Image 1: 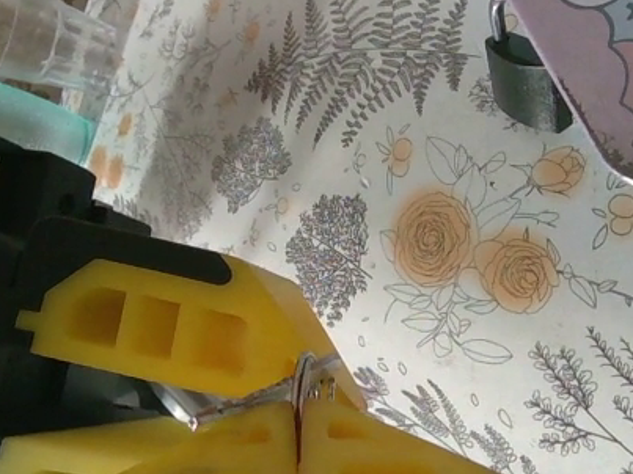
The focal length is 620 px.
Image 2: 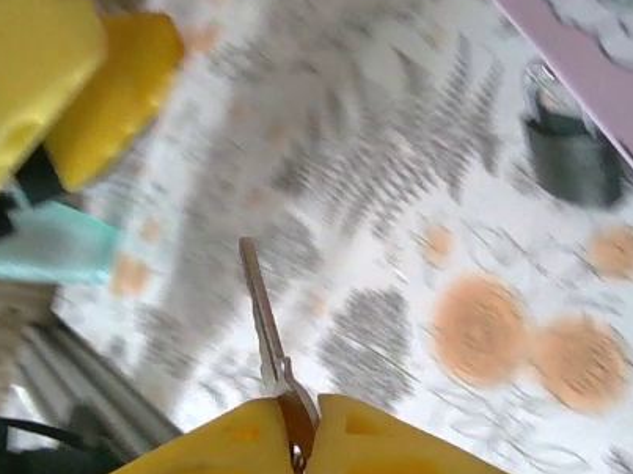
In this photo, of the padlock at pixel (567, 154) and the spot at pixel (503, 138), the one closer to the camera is the padlock at pixel (567, 154).
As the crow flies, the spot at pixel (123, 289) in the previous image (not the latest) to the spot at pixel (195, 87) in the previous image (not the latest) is 32.3cm.
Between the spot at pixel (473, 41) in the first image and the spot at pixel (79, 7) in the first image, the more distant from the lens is the spot at pixel (79, 7) in the first image.
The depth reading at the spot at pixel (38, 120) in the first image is 50.6cm.
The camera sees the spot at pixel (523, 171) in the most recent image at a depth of 23.5cm.
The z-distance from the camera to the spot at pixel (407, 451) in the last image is 7.6cm.
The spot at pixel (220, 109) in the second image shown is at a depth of 44.3cm.
